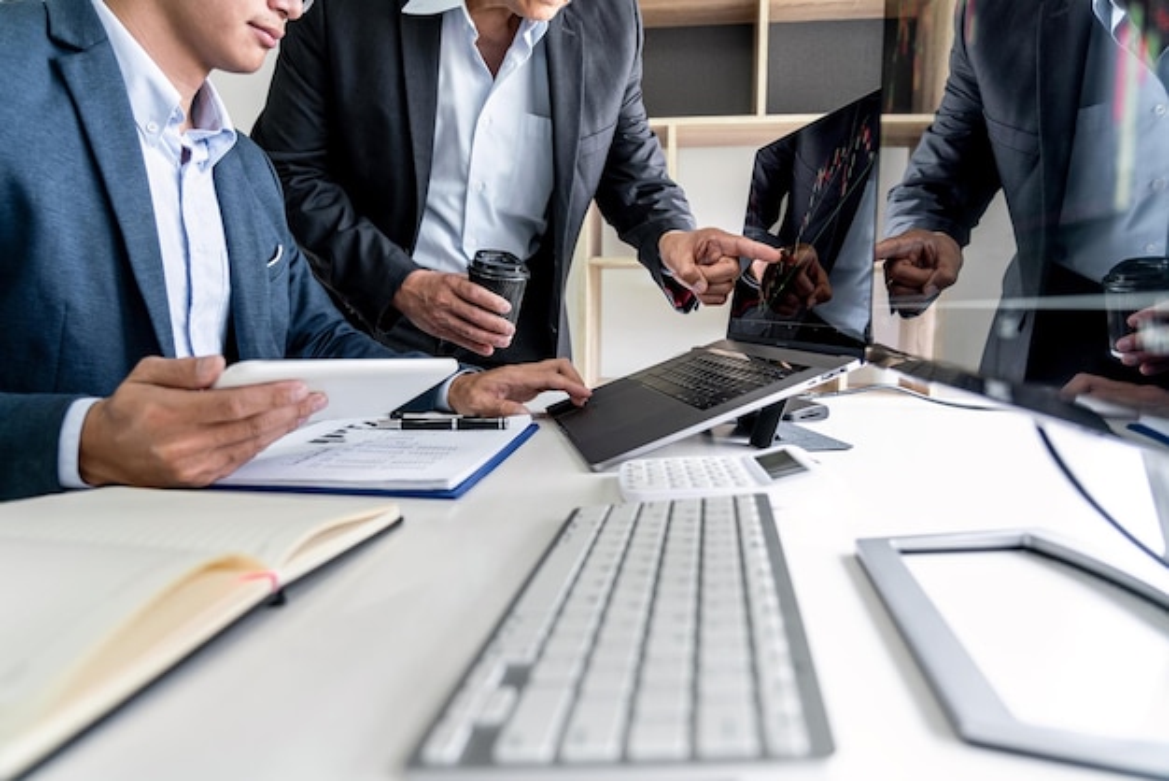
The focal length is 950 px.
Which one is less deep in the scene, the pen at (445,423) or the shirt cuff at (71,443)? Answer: shirt cuff
